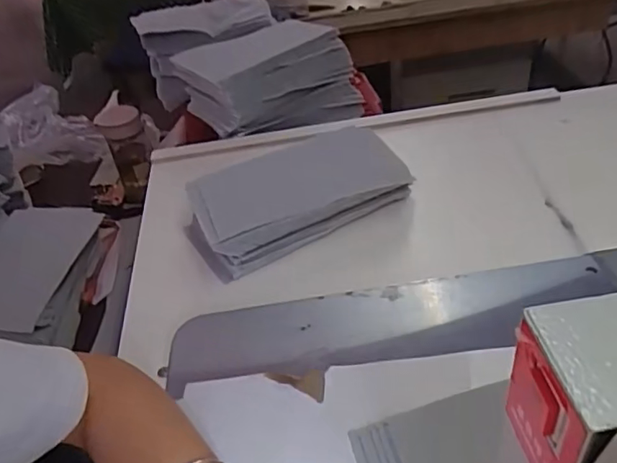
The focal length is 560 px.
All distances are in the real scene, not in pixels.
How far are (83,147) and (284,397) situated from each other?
79.1 centimetres

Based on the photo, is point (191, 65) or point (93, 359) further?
point (191, 65)

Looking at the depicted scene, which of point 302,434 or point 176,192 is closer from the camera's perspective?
point 302,434

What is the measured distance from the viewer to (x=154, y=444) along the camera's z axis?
0.357m

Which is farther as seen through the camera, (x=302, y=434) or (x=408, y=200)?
(x=408, y=200)

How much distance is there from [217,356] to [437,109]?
465mm

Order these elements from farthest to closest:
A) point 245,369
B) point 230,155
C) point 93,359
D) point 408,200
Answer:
point 230,155
point 408,200
point 245,369
point 93,359

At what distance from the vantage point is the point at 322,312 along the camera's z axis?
51.2 centimetres

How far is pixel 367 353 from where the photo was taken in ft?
1.535

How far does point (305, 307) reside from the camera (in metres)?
0.518

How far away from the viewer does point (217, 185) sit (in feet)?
2.262

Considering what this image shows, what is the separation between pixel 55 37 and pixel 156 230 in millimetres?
1909

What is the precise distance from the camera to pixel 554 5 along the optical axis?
104.2cm

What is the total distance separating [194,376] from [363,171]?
31.0 centimetres

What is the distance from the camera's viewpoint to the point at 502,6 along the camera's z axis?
3.369 ft

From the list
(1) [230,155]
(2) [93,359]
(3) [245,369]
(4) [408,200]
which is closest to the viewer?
(2) [93,359]

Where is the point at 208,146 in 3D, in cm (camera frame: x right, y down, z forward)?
(-13.2, -11.2, 73.9)

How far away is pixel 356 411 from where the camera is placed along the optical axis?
1.378 feet

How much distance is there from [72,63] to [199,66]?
1.835 metres

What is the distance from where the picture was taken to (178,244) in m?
0.761

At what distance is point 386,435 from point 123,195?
27.63 inches

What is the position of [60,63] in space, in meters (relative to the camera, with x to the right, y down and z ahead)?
(-1.020, -0.694, 2.319)

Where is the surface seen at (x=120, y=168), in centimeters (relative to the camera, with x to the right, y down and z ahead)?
(-31.9, -10.7, 95.3)
